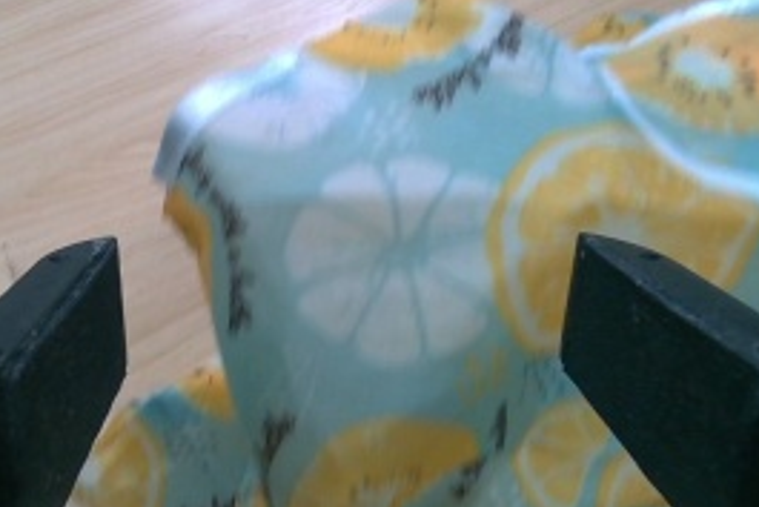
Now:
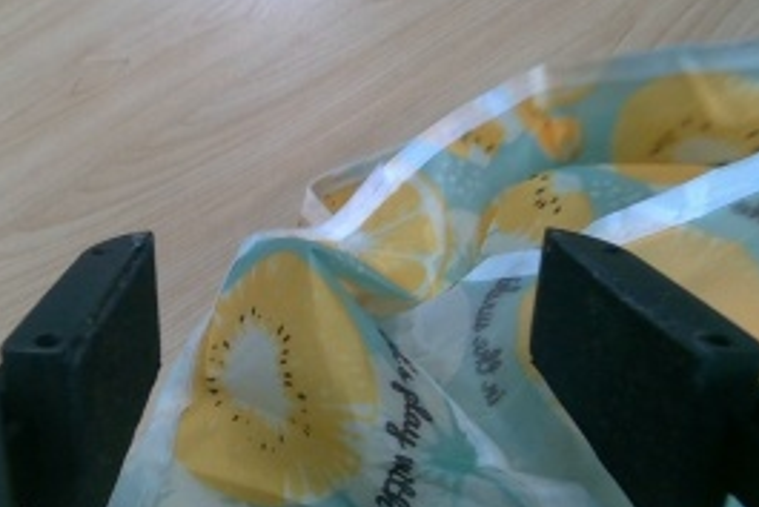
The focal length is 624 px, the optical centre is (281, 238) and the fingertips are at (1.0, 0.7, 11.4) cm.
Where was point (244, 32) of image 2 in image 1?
[344, 22]
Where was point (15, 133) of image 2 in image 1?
[152, 77]
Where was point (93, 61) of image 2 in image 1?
[219, 35]
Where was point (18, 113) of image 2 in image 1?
[155, 64]
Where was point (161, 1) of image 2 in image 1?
out of view
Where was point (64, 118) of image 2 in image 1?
[192, 70]
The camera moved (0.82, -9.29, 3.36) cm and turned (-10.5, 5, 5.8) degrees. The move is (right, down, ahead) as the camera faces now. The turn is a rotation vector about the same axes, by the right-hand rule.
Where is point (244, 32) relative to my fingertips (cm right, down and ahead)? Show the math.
Same point in image 1: (344, 22)
Lens distortion: small
Corrected for the turn = (344, 22) rotated by (10.5, -5, -5.8) degrees = (262, -118)
Disparity in y = -118 - 32 = -150 px
Pixels from centre = -118 - 238 = -356 px
Depth = (focal length × move down - pixels from centre × move ahead) / disparity = (624 × (-9.29) - (-356) × 3.36) / (-150) = (-5796.96 - (-1196.16)) / (-150) = -4600.8 / (-150) = 30.7 cm
Right of the camera = (x - centre x) × depth / focal length = (244 - 281) × 30.7 / 624 = -1.8 cm
Down from the camera = (y - centre y) × depth / focal length = (32 - 238) × 30.7 / 624 = -10.1 cm
Offset = (right, down, depth) - fingertips = (-1.8, -10.1, 30.7) - (1.0, 0.7, 11.4) = (-2.8, -10.8, 19.3) cm
Between the fingers? no
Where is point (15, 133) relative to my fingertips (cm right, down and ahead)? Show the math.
Same point in image 1: (152, 77)
Lens distortion: small
Corrected for the turn = (152, 77) rotated by (10.5, -5, -5.8) degrees = (60, -40)
Disparity in y = -40 - 133 = -173 px
Pixels from centre = -40 - 238 = -278 px
Depth = (focal length × move down - pixels from centre × move ahead) / disparity = (624 × (-9.29) - (-278) × 3.36) / (-173) = (-5796.96 - (-934.08)) / (-173) = -4862.88 / (-173) = 28.1 cm
Right of the camera = (x - centre x) × depth / focal length = (15 - 281) × 28.1 / 624 = -12.0 cm
Down from the camera = (y - centre y) × depth / focal length = (133 - 238) × 28.1 / 624 = -4.7 cm
Offset = (right, down, depth) - fingertips = (-12.0, -4.7, 28.1) - (1.0, 0.7, 11.4) = (-13.0, -5.4, 16.7) cm
Between the fingers? no
